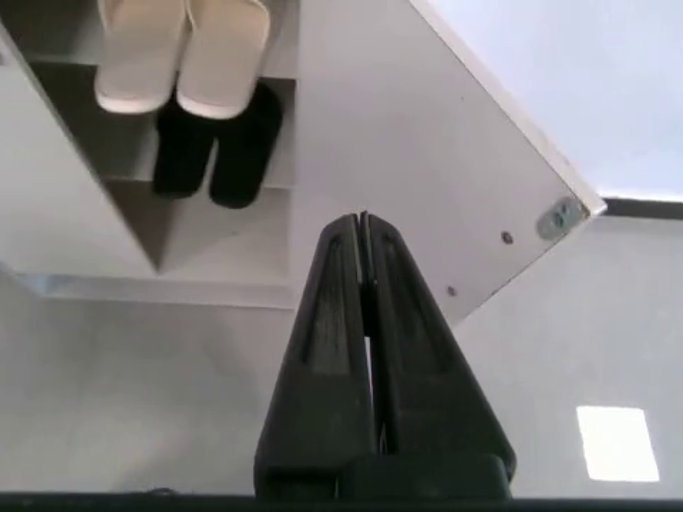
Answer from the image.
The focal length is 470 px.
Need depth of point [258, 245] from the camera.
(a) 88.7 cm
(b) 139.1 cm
(a)
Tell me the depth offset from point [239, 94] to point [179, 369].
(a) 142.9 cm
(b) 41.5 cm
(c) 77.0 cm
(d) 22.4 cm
(b)
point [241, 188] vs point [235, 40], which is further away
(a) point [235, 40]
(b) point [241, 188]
(b)
